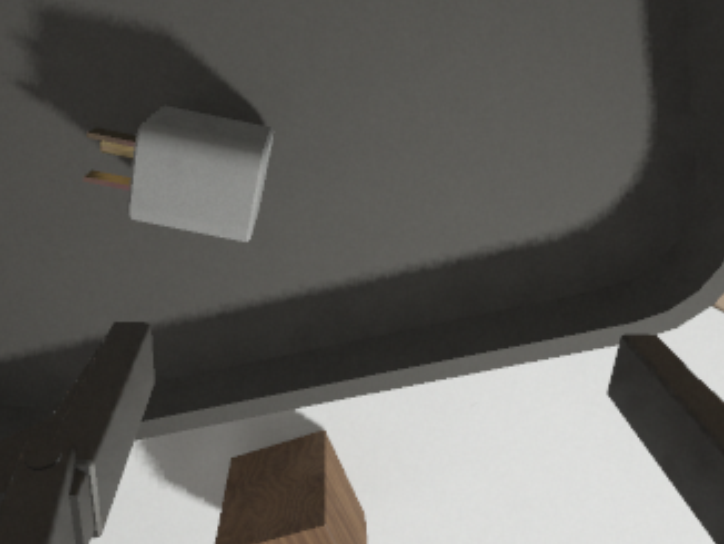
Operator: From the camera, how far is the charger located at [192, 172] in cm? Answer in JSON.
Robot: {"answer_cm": 15.2}
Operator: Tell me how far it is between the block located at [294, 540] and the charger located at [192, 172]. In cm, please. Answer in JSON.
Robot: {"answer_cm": 12.0}
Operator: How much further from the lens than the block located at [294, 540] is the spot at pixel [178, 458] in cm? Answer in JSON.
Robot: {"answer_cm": 3.8}
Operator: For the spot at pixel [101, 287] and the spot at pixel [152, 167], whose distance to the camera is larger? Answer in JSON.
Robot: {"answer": "spot at pixel [101, 287]"}
